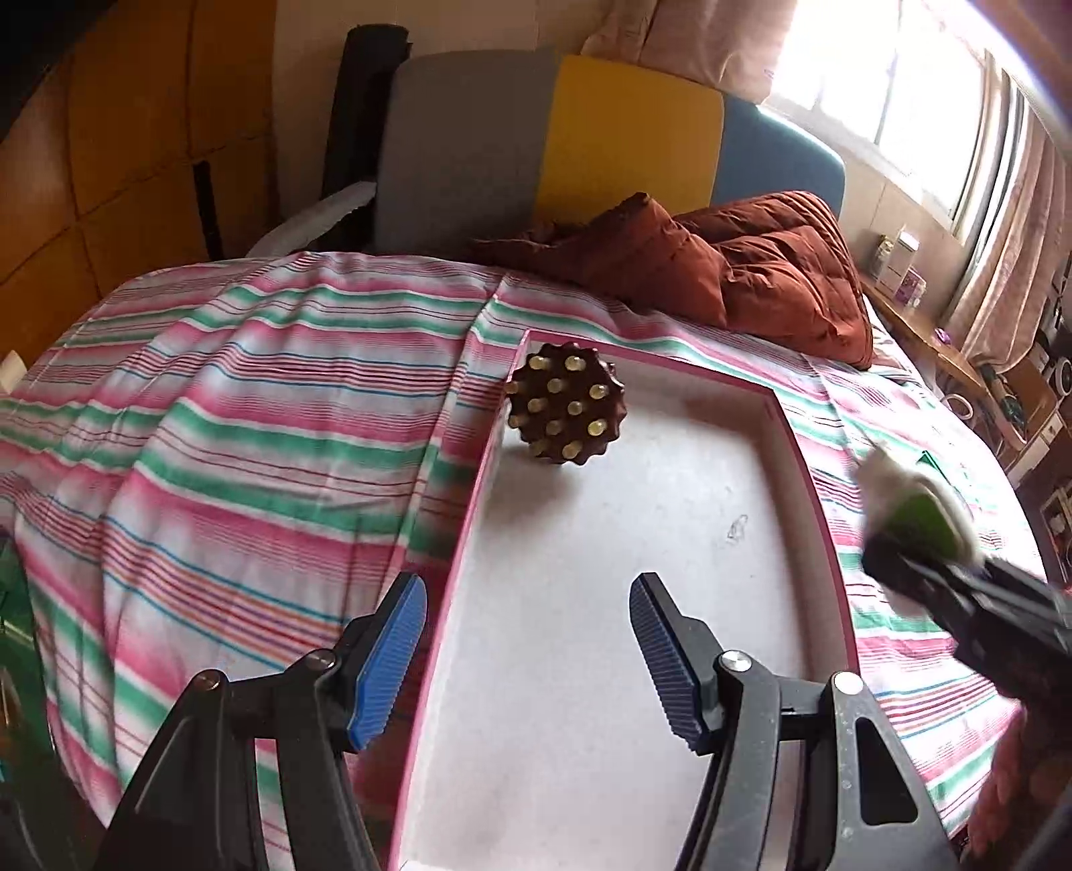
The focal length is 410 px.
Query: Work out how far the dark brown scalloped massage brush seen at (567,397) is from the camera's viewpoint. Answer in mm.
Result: ~202 millimeters
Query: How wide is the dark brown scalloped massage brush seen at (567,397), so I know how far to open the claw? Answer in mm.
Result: ~58 millimeters
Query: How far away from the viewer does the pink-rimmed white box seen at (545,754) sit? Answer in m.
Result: ~0.132 meters
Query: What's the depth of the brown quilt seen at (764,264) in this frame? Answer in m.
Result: ~0.410 meters
